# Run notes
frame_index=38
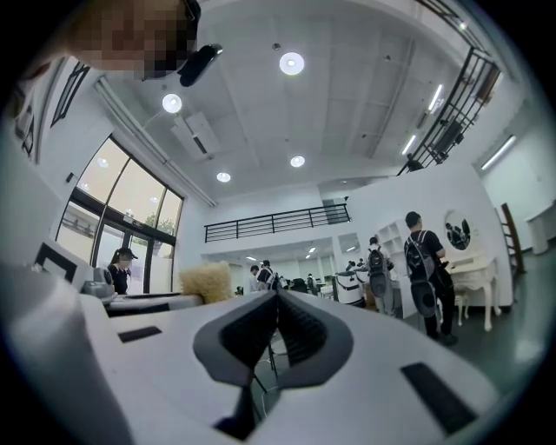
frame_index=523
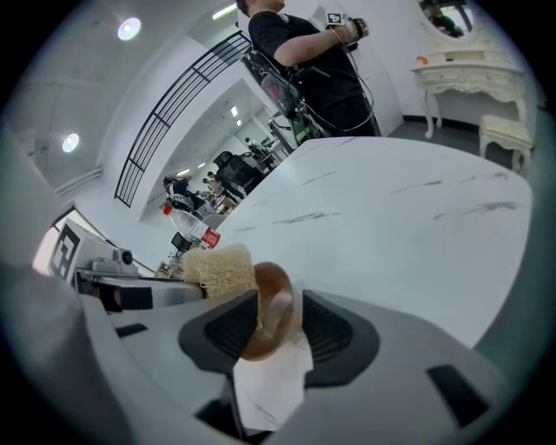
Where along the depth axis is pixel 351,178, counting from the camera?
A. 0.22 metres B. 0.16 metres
A
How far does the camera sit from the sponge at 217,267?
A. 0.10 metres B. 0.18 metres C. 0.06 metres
A
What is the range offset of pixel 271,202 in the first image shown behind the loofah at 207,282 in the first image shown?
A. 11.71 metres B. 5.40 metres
B
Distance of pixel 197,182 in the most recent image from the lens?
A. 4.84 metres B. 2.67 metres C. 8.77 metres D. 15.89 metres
A
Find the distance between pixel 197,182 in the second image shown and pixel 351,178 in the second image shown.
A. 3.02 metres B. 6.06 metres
B
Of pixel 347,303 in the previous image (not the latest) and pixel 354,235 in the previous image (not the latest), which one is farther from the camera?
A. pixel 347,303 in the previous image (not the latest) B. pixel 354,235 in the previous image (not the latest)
B
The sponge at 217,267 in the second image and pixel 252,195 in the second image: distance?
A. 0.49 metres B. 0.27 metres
A
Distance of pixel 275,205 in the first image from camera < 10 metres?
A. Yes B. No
A
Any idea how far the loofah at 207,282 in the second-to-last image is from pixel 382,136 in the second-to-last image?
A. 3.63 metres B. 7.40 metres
B
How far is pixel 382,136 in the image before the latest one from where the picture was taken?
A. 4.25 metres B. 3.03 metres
A
